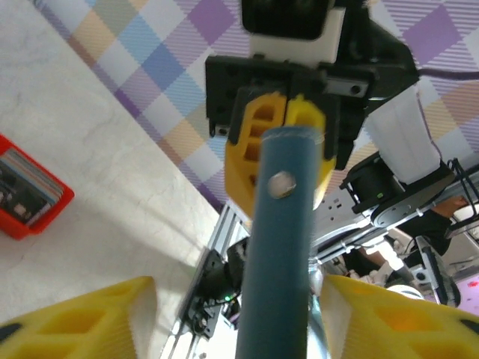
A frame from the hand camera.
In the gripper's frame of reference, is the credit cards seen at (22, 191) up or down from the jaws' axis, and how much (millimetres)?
102 millimetres down.
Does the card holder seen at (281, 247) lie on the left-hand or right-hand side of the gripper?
Right.
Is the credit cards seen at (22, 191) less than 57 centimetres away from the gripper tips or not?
Yes.
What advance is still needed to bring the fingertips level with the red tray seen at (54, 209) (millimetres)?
Roughly 268 millimetres.
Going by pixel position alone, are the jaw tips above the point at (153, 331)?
Yes.
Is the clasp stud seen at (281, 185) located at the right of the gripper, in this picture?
Yes.
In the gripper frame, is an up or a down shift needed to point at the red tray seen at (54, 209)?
Down.
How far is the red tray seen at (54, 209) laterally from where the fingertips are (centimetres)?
24.4 centimetres left.
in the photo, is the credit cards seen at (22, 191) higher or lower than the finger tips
Higher.
